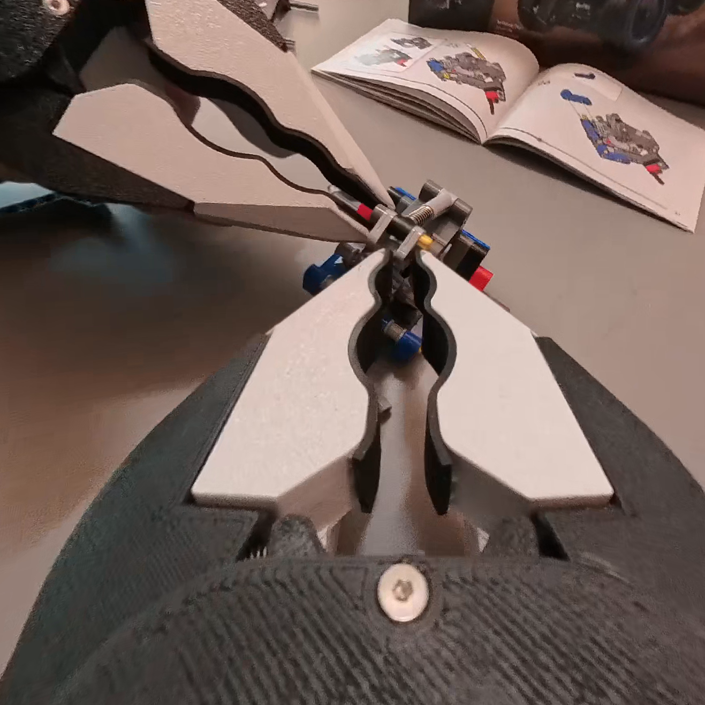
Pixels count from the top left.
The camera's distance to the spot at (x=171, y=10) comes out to 127 millimeters.
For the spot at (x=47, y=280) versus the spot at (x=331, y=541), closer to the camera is the spot at (x=331, y=541).
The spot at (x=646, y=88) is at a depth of 270 millimeters.
